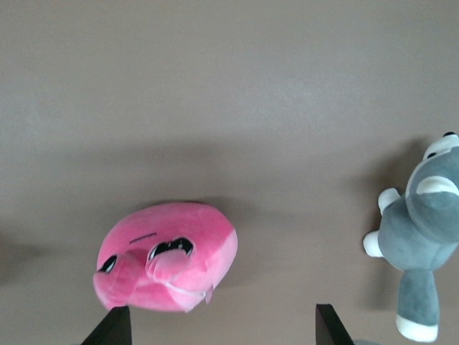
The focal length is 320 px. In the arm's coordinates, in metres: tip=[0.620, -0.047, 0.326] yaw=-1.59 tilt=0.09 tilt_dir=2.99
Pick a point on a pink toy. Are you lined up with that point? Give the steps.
Pink toy: at (170, 256)
Where the gripper would land: (237, 190)
Error right in the picture ≈ -0.063 m
Error up in the picture ≈ -0.029 m
Picture right, in the arm's axes = (cos(yaw), sin(yaw)) = (cos(-1.59), sin(-1.59)) = (-0.019, -1.000)
Picture up, in the arm's axes = (-sin(yaw), cos(yaw)) = (1.000, -0.019)
Move = error right × picture right + error up × picture up = -0.063 × (-0.019, -1.000) + (-0.029) × (1.000, -0.019) = (-0.028, 0.064) m
Target = tip + move = (0.620, -0.047) + (-0.028, 0.064) = (0.592, 0.017) m
Length of the move = √((-0.028)² + 0.064²) = 0.070 m
Lined up (within 0.02 m)? 0.070 ≥ 0.02, so no
